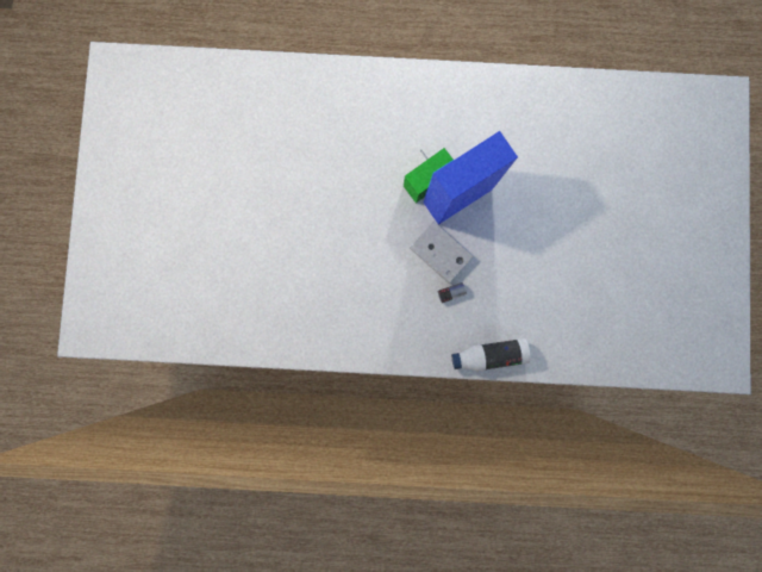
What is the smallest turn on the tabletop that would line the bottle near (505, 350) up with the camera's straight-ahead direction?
80 deg
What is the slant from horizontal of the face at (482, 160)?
0 deg
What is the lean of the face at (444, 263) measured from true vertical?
89 deg
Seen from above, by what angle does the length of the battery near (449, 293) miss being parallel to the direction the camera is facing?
69 deg
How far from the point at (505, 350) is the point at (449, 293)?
147mm
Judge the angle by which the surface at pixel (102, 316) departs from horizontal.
0 deg
